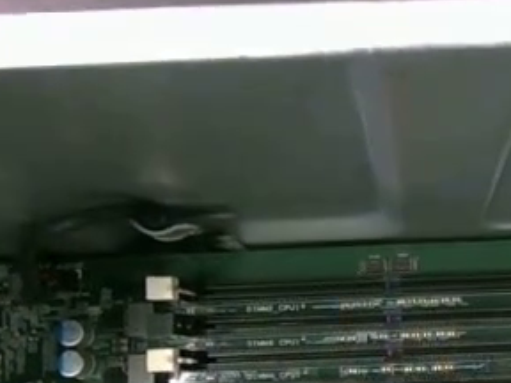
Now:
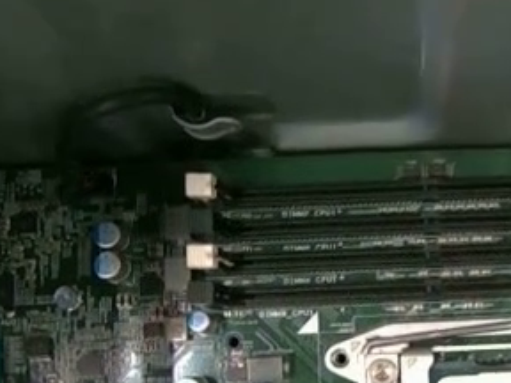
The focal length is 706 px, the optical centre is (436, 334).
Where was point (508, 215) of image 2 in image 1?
[470, 311]
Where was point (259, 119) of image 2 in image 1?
[223, 218]
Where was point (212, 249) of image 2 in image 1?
[172, 352]
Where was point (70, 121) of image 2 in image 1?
[28, 234]
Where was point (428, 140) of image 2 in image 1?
[392, 235]
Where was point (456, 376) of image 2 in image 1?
out of view
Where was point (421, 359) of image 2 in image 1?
out of view
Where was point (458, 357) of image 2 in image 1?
out of view
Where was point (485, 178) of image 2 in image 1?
[447, 273]
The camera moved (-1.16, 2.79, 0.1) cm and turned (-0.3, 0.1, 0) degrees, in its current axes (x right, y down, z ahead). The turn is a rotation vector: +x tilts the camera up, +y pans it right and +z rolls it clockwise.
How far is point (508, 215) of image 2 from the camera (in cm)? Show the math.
Same point in image 1: (470, 311)
Lens distortion: small
With the camera's turn undone = (470, 311) rotated by (0.3, -0.1, 0) degrees = (469, 307)
Parallax in y = 307 - 215 = 92 px
Pixels from centre = 307 - 334 = -27 px
Depth = (focal length · move down - pixels from centre · move ahead) / parallax = (706 · 2.79 - (-27) · 0.1) / 92 = (1969.74 - (-2.7)) / 92 = 1972.44 / 92 = 21.4 cm
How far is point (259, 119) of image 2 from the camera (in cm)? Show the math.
Same point in image 1: (223, 218)
Lens distortion: small
With the camera's turn undone = (223, 218) rotated by (0.3, -0.1, 0) degrees = (221, 214)
Parallax in y = 214 - 119 = 95 px
Pixels from centre = 214 - 334 = -120 px
Depth = (focal length · move down - pixels from centre · move ahead) / parallax = (706 · 2.79 - (-120) · 0.1) / 95 = (1969.74 - (-12)) / 95 = 1981.74 / 95 = 20.9 cm
